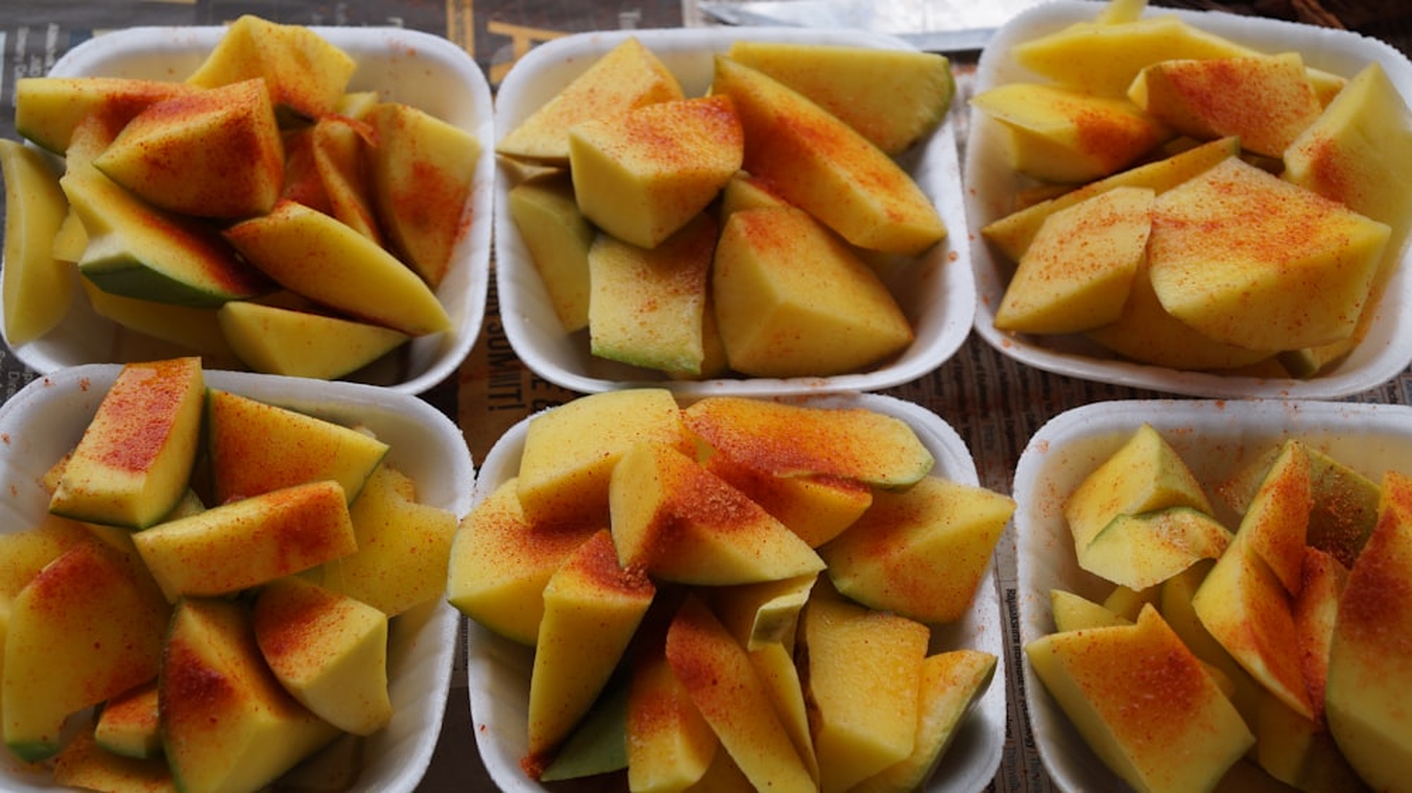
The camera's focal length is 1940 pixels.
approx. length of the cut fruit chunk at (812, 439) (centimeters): 6.7
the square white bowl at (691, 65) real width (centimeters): 14.3
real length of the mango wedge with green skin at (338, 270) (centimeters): 6.3
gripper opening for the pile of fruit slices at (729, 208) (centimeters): 11.5
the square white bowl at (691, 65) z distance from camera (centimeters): 60.9
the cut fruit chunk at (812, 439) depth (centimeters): 50.9
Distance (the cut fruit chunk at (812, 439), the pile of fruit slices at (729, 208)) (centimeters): 8.2
